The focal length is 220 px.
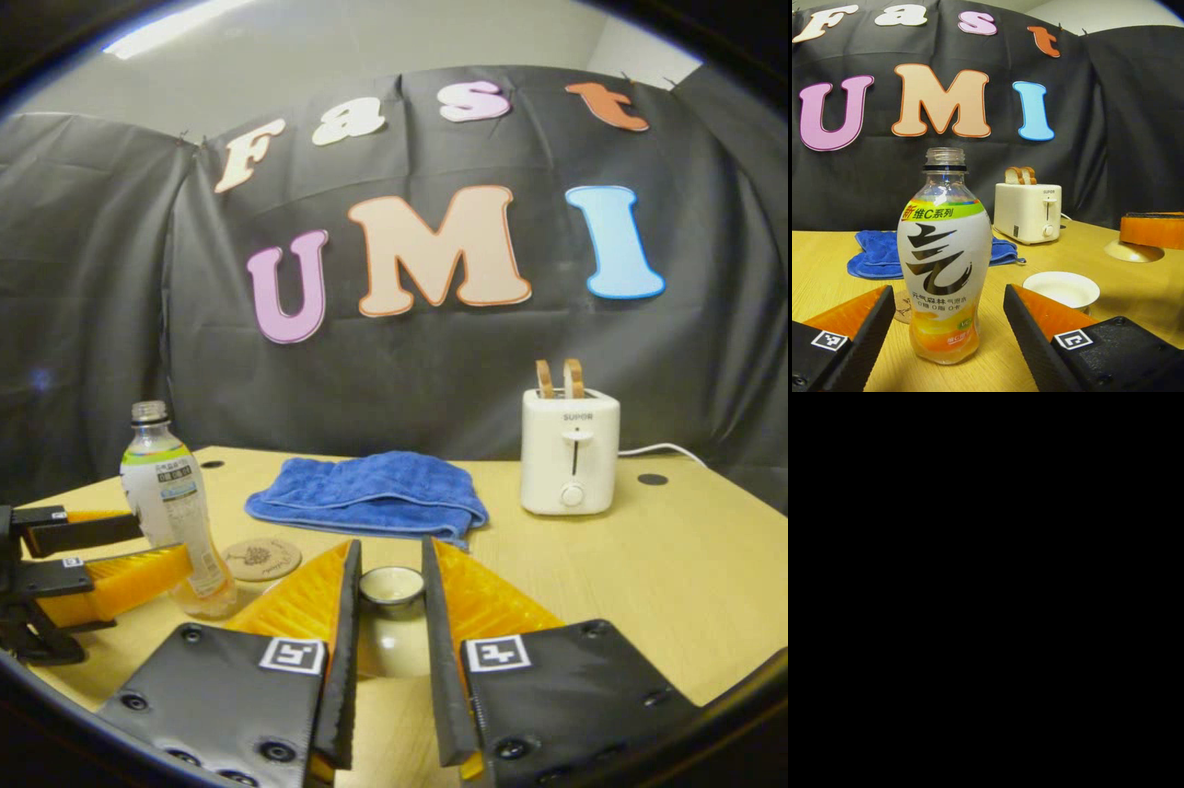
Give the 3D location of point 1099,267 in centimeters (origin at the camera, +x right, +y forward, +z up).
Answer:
(23.5, 37.4, -16.0)

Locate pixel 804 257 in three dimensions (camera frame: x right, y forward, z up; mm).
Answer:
(-365, 301, -147)

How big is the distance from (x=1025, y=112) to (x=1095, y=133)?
0.341 meters

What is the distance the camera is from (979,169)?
787 millimetres

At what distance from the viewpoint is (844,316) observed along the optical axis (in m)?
0.079

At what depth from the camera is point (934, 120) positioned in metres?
0.669

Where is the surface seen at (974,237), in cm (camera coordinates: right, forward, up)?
(-0.7, 11.8, -2.6)

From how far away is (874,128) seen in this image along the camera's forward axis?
59.2cm

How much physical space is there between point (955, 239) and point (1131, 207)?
3.183 ft

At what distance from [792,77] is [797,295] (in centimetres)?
83.6

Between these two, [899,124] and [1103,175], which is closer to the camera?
[899,124]

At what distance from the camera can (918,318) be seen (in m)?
0.127

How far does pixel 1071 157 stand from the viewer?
2.883 ft

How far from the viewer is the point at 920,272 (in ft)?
0.368

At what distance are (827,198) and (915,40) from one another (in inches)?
30.59

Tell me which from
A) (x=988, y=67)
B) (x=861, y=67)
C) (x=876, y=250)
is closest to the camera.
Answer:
(x=876, y=250)

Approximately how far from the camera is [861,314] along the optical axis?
0.085 metres

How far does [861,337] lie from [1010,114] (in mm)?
892

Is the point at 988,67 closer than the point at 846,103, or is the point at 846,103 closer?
the point at 846,103

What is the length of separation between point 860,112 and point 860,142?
4.79 inches

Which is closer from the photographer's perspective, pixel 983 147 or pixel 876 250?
pixel 876 250

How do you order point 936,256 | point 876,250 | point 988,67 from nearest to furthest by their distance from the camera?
point 936,256 → point 876,250 → point 988,67

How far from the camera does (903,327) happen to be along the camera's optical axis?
180 mm
